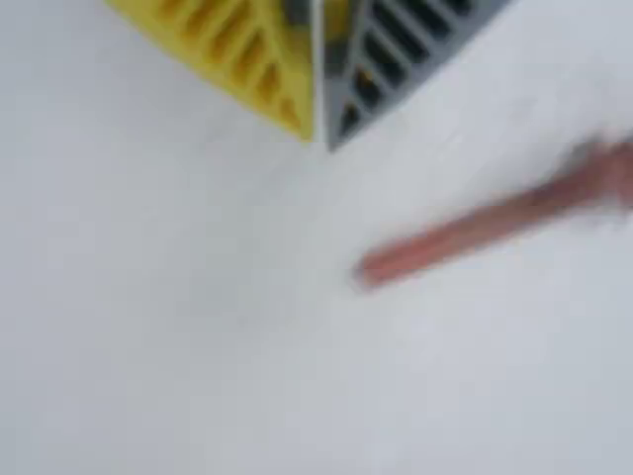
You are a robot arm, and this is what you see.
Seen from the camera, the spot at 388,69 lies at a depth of 8.9 cm.
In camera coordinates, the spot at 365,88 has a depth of 9.9 cm.
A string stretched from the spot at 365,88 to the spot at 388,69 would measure 1.1 cm.
